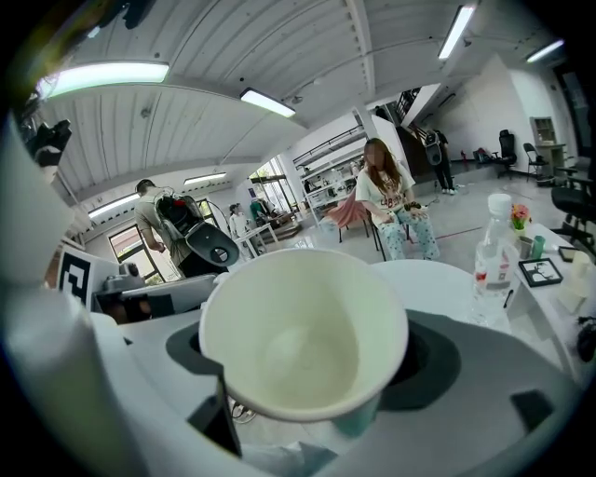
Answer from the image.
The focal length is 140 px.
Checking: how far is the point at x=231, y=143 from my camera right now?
The point at x=231, y=143 sits about 2.663 m away.
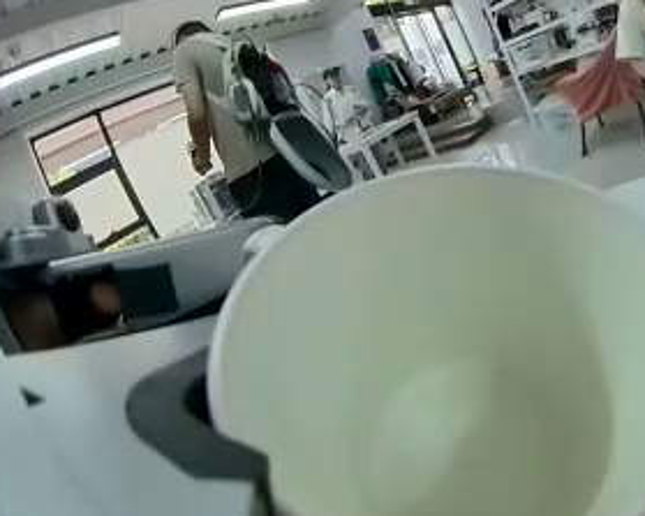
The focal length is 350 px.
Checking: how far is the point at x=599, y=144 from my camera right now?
The point at x=599, y=144 sits about 1.861 m away.
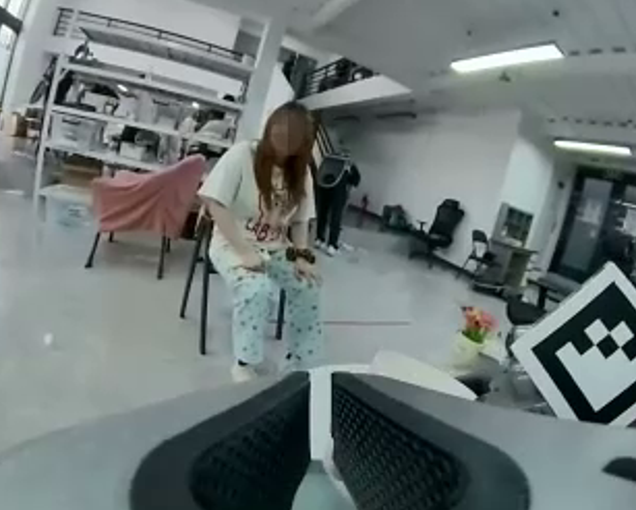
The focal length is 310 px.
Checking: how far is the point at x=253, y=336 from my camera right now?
The point at x=253, y=336 sits about 1.144 m away.
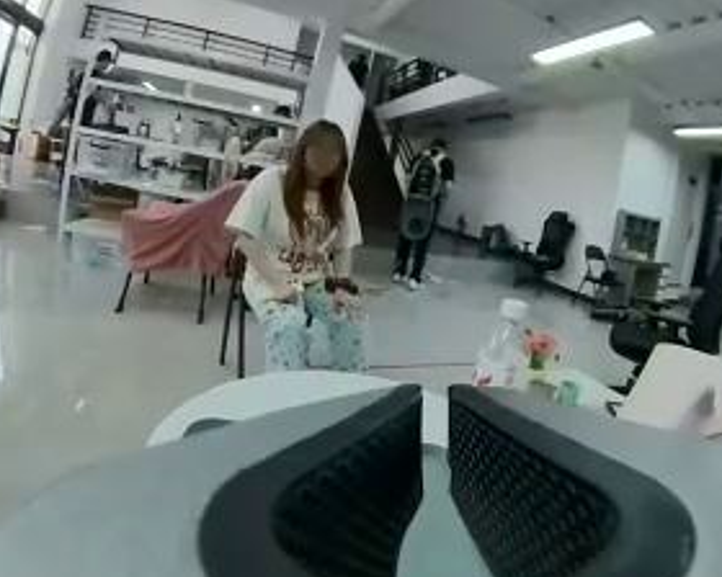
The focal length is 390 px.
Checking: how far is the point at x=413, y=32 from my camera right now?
The point at x=413, y=32 sits about 3.685 m away.
